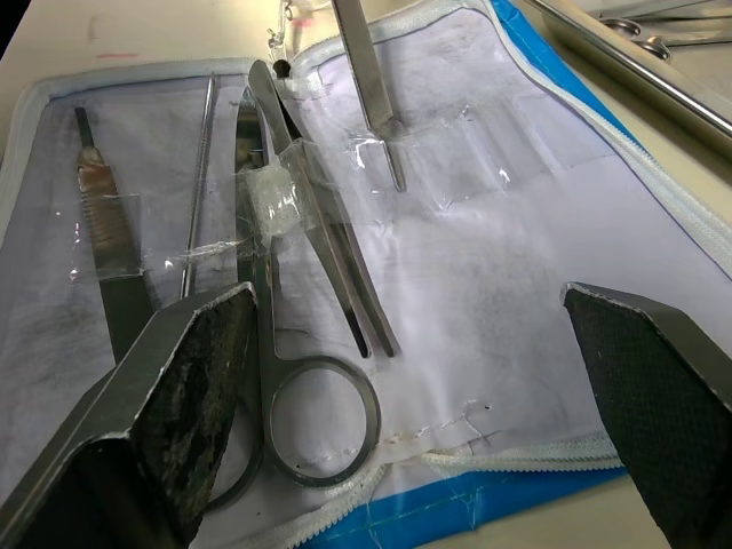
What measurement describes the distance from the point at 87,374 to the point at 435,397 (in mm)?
71

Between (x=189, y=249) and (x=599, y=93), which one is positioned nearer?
(x=189, y=249)

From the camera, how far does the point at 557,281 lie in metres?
0.103

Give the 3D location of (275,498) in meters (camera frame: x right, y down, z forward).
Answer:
(-0.016, 0.041, 0.079)

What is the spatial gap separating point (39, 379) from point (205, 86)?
10.5cm

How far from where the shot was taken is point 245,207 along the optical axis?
11.8cm

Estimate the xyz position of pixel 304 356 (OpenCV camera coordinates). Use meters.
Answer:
(-0.013, 0.018, 0.094)

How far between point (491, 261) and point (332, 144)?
2.20 inches

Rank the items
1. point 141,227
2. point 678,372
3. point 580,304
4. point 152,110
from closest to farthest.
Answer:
1. point 678,372
2. point 580,304
3. point 141,227
4. point 152,110

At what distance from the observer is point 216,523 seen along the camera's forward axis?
7.7cm

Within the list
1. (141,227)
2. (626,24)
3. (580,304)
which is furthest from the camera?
(626,24)

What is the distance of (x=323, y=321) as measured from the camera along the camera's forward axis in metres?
0.098

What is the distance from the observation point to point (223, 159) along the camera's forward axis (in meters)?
0.130

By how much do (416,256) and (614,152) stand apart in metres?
0.069

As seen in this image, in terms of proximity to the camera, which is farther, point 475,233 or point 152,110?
point 152,110

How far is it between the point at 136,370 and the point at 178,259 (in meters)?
0.052

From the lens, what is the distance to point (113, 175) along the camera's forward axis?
0.127 metres

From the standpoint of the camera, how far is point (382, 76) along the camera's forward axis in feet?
0.486

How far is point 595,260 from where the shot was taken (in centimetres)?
10.6

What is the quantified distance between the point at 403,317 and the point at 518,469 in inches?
1.46

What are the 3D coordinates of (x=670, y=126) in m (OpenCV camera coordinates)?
(0.102, -0.047, 0.150)

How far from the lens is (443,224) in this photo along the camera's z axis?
11.0 cm

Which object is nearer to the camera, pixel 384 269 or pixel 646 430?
pixel 646 430
